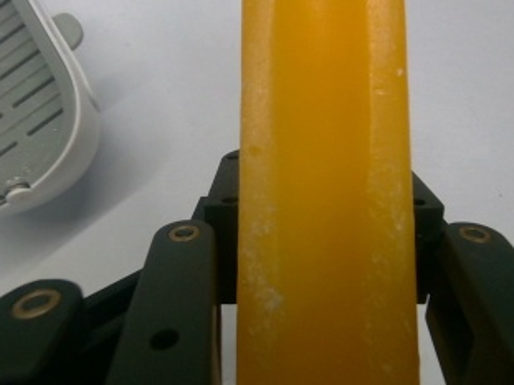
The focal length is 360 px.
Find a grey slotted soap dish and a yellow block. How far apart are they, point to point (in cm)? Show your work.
Grey slotted soap dish: at (17, 123), depth ≈ 16.5 cm
Yellow block: at (328, 326), depth ≈ 6.8 cm
Offset in the image plane ≈ 14.4 cm
Depth offset = 16.5 - 6.8 = 9.7 cm
Total distance = √(offset in the image plane² + depth offset²) = √(14.4² + 9.7²) = 17.4 cm
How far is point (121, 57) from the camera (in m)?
0.217
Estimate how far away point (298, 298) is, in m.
0.069
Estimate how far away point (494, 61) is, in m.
0.240
